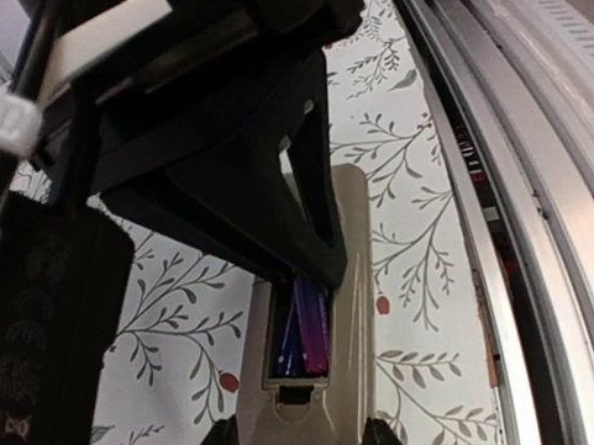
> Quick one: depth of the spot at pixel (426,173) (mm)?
roughly 201 mm
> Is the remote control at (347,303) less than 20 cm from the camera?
yes
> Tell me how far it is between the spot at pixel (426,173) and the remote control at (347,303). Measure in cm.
roughly 8.9 cm
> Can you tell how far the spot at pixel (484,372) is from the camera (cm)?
roughly 13.5 cm
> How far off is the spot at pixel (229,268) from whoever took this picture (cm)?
roughly 20.1 cm
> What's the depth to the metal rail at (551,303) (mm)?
roughly 141 mm
